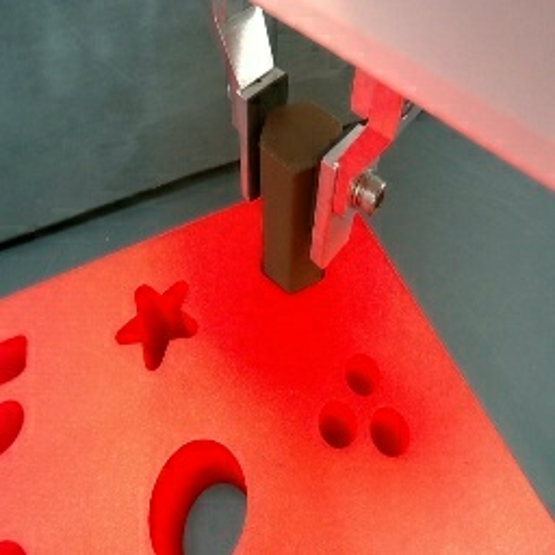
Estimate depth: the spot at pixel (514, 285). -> ~22.1 centimeters.
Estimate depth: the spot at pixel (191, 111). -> ~27.0 centimeters.
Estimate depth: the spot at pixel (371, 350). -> ~14.7 centimeters.
